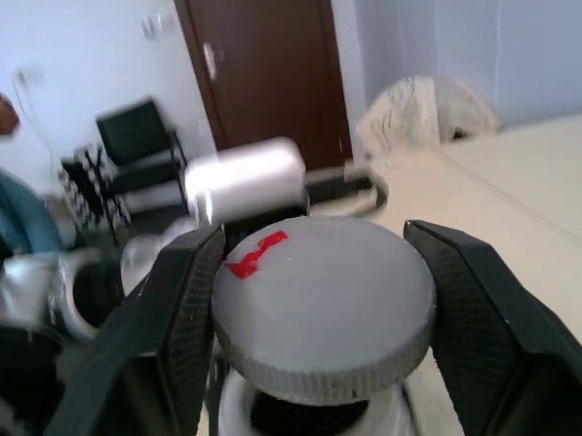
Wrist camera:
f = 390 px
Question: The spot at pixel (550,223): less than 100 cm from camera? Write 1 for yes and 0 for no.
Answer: 1

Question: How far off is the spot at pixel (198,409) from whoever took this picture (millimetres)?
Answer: 74 mm

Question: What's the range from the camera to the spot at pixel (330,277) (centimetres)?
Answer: 8.3 cm

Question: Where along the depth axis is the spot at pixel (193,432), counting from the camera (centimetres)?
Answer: 7.1 cm

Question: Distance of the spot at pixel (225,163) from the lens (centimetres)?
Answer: 14.0 cm

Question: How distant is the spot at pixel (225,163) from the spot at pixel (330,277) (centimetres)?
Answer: 7.3 cm

